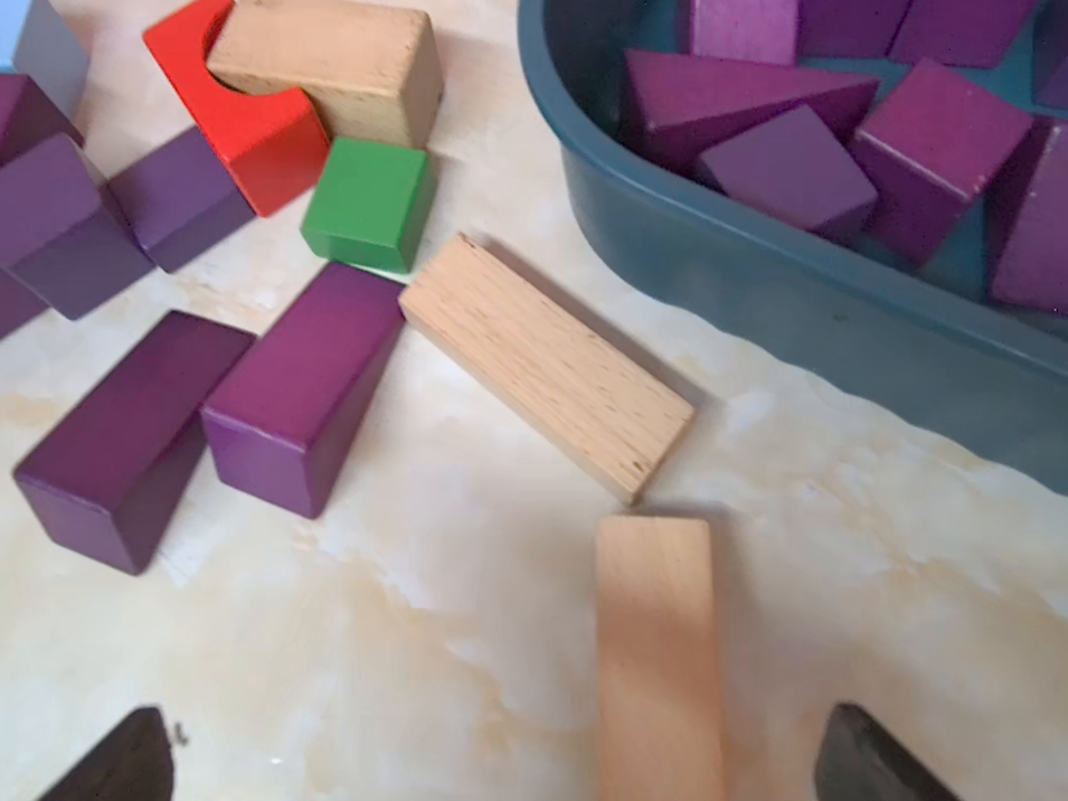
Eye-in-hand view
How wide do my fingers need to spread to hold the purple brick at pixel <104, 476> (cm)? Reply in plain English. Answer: In reality, the purple brick at pixel <104, 476> is 3 centimetres wide.
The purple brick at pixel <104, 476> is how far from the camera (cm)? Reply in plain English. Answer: The purple brick at pixel <104, 476> sits 18 centimetres from the camera.
